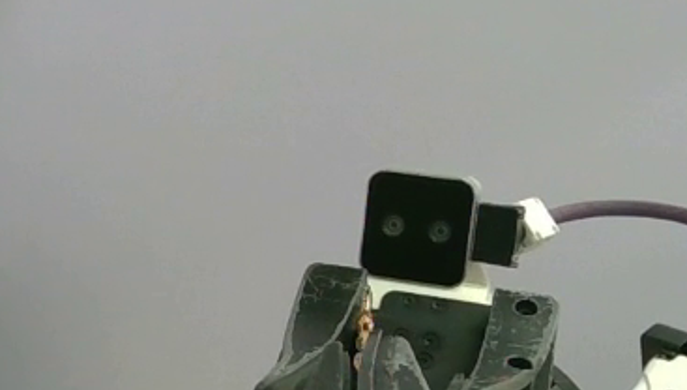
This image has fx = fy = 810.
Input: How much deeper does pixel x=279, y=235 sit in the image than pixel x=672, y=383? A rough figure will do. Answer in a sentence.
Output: The front-to-back separation from pixel x=672, y=383 back to pixel x=279, y=235 is 38 cm.
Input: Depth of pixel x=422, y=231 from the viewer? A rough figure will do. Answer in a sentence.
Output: The depth of pixel x=422, y=231 is 31 cm.
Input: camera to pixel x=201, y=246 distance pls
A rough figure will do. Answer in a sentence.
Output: Pixel x=201, y=246 lies at roughly 84 cm from the camera.
